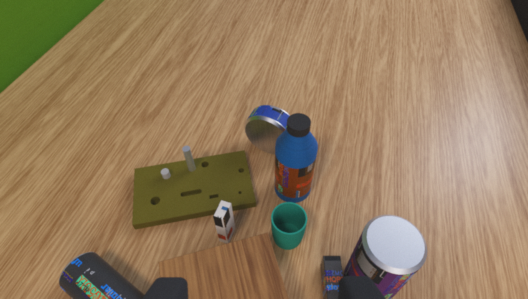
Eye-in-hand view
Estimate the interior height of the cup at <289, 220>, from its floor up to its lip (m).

0.052

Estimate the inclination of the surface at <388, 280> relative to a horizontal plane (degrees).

90

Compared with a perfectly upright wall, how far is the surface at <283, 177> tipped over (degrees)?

0

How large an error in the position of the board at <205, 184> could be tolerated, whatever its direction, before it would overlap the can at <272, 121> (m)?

0.019

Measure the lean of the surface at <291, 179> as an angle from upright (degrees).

0

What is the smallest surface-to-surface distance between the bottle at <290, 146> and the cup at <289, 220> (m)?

0.032

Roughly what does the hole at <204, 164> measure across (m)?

0.012

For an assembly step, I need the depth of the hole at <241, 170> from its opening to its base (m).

0.009

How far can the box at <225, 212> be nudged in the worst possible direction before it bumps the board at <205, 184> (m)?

0.022

